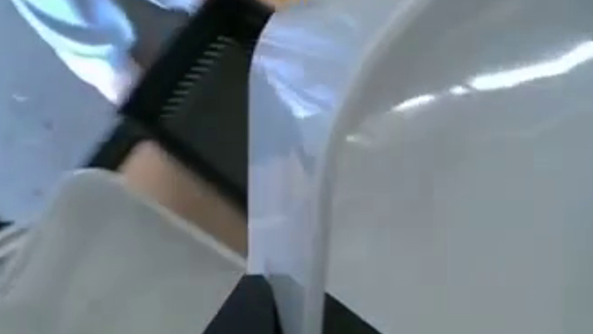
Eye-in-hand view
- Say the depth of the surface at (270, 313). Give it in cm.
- 8.6 cm
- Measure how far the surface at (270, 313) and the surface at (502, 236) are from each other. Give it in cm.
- 9.6 cm
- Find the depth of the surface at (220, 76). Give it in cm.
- 41.0 cm
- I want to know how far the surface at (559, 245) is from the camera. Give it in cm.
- 16.7 cm
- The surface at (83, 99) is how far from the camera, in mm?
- 1435 mm
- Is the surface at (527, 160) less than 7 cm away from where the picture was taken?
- no
